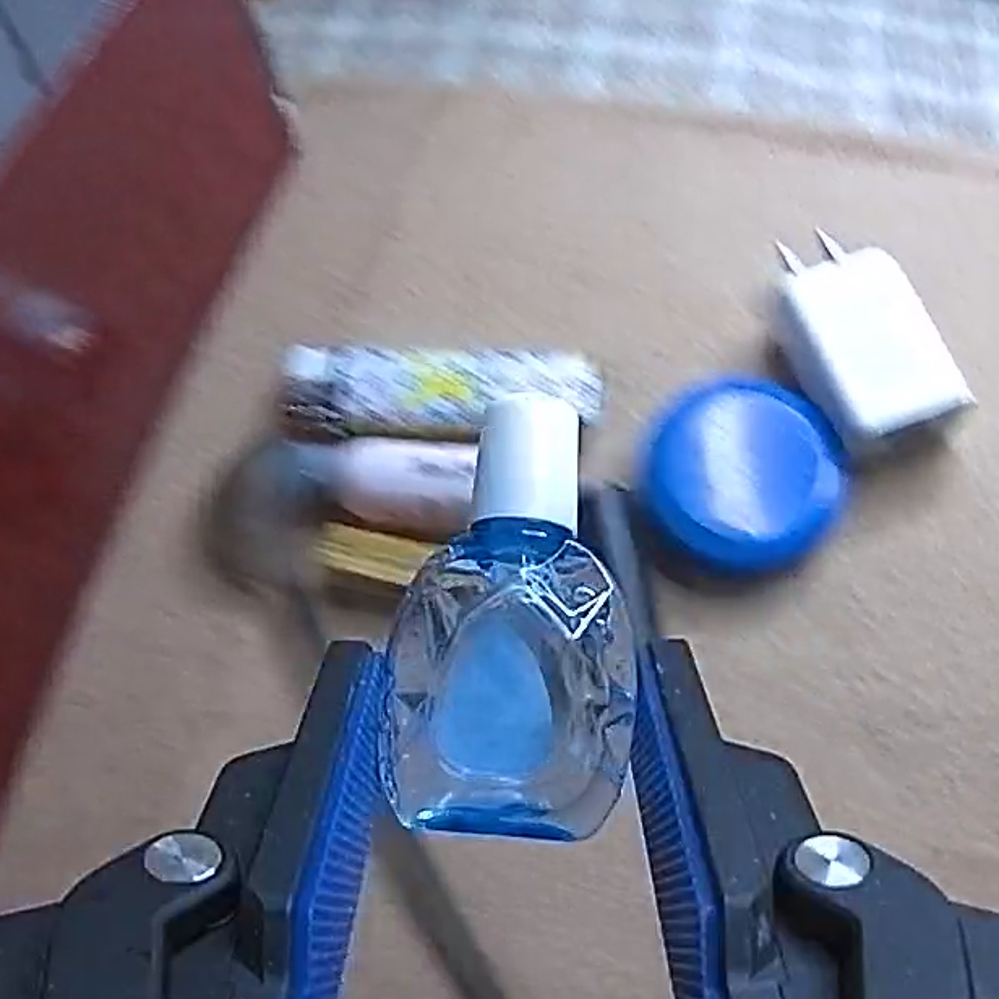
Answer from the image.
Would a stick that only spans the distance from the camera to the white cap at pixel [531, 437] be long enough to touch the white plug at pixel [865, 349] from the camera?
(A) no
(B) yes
(A) no

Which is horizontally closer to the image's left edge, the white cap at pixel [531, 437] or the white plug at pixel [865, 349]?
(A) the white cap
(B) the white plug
(A) the white cap

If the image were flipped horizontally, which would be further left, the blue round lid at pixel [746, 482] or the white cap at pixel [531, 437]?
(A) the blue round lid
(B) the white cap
(A) the blue round lid

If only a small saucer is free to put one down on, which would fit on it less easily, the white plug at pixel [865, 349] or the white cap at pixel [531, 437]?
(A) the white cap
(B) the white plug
(B) the white plug

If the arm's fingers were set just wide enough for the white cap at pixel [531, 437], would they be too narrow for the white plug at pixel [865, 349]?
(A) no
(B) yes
(B) yes

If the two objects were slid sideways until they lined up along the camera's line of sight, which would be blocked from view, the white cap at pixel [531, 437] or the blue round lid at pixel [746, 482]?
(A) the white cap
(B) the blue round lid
(B) the blue round lid

